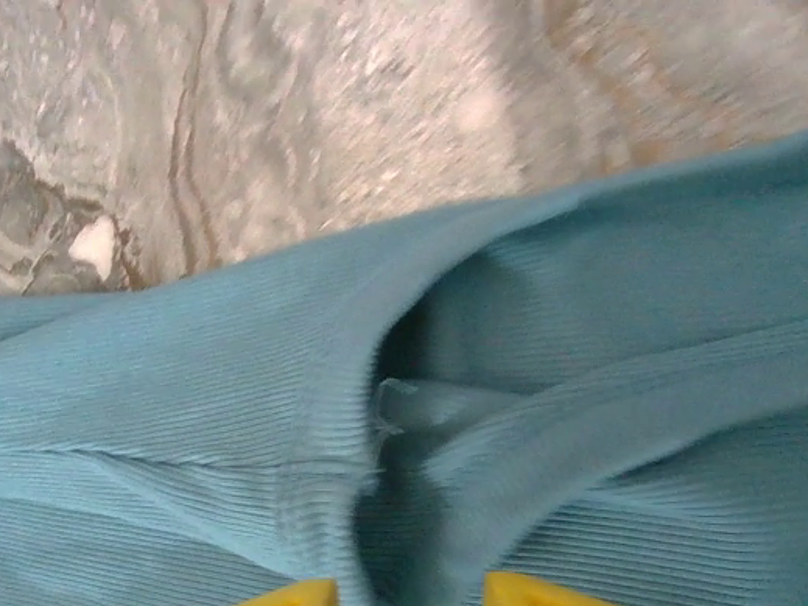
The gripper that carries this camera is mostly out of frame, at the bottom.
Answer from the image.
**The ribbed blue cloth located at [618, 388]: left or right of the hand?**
right

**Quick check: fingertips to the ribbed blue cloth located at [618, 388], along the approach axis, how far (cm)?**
3.3

